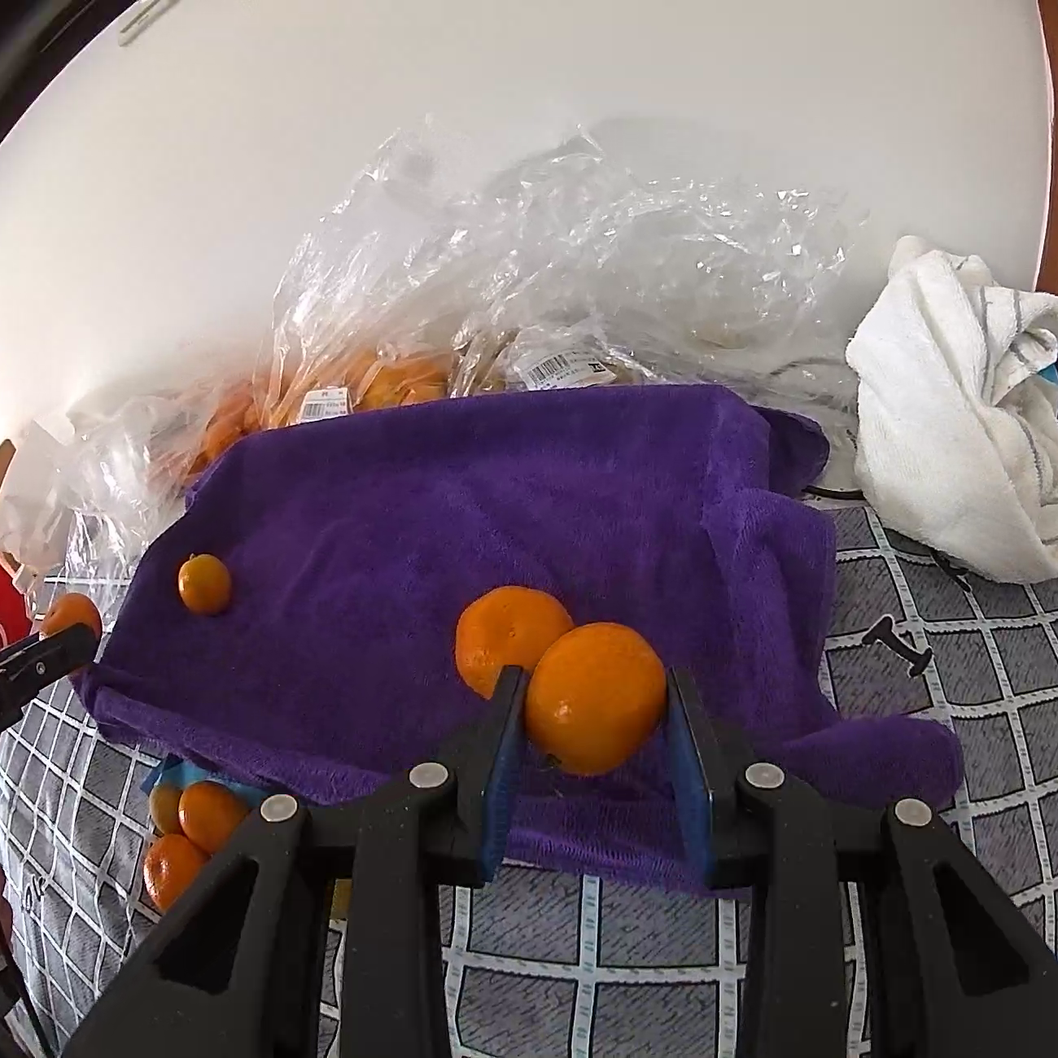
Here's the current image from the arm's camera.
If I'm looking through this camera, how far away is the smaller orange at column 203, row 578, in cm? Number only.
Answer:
20.8
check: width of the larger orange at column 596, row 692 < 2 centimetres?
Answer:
no
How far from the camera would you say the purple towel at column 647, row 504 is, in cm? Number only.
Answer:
23.9
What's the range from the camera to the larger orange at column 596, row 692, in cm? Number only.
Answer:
10.4
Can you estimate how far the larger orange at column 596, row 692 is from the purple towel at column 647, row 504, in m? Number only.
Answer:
0.147
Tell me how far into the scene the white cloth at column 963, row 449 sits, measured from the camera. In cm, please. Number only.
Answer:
16.3
